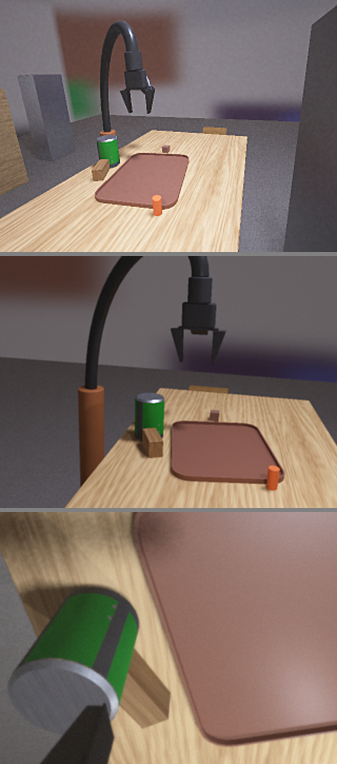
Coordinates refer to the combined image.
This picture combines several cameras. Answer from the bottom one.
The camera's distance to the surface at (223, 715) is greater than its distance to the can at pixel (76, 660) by 0.173 metres.
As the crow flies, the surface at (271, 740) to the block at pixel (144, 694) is 0.188 metres.
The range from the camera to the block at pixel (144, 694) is 0.308 metres.
